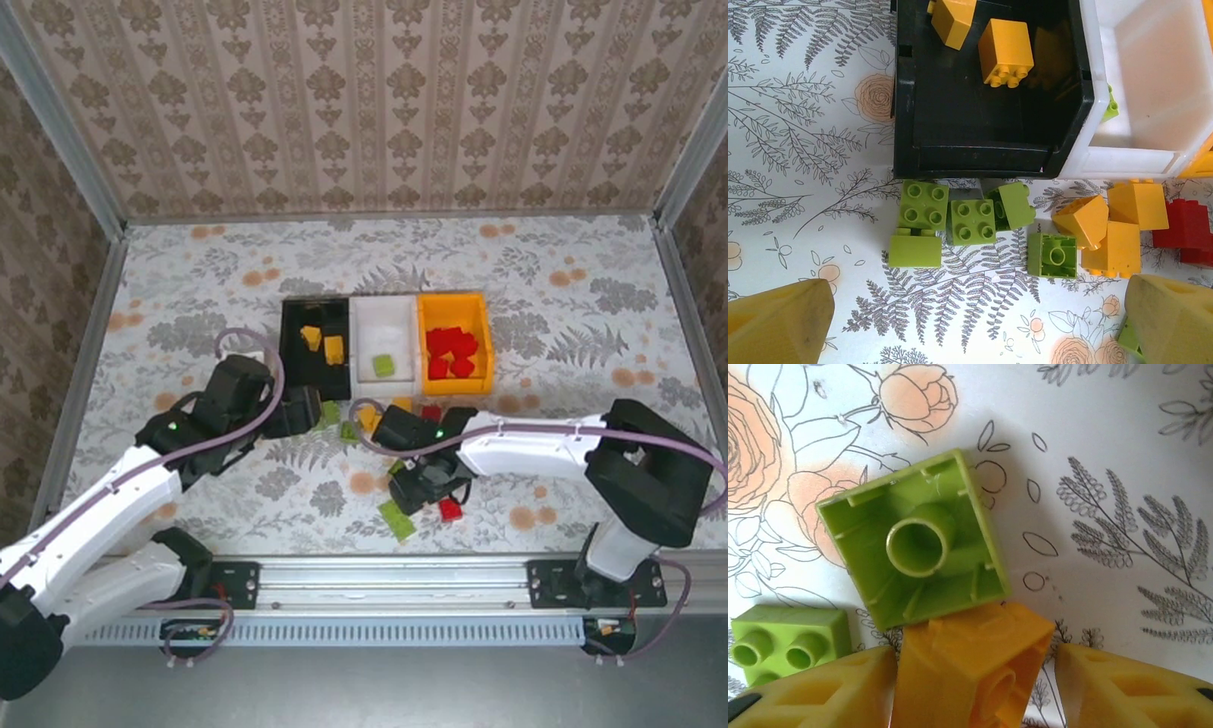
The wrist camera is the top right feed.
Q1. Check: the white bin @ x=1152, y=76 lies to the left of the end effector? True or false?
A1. False

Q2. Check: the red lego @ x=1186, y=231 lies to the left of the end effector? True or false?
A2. False

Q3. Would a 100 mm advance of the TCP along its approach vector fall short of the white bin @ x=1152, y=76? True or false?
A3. True

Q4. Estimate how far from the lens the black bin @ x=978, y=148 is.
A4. Roughly 192 mm

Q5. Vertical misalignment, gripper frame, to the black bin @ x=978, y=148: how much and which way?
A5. 8 mm up

